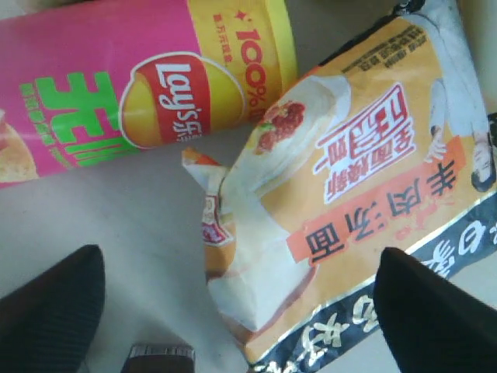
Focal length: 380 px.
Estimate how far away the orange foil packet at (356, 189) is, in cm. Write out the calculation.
True size ≈ 14.0 cm
Edge pixels: (209, 290), (483, 104)
Apparent size = √((483 - 209)² + (290 - 104)²) = 331 px
Depth = focal length × true size / apparent size = 380 × 14.0 / 331 = 16.1 cm
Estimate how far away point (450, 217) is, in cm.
17.2
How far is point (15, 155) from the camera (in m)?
0.144
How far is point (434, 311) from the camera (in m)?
0.089
